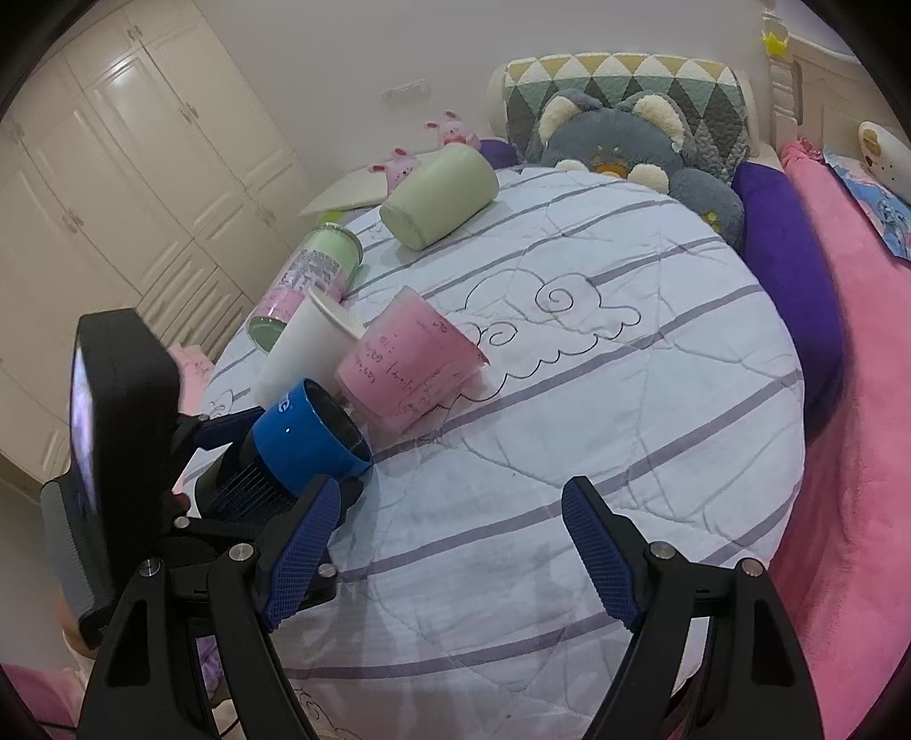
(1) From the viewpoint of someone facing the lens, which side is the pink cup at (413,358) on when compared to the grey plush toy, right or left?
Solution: right
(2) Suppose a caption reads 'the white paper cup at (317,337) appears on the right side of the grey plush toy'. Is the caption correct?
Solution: no
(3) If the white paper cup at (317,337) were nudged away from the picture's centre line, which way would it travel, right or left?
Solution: left
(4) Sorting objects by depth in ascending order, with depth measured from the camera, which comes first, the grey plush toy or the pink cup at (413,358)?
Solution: the pink cup
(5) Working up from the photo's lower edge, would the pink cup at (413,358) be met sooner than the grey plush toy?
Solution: yes
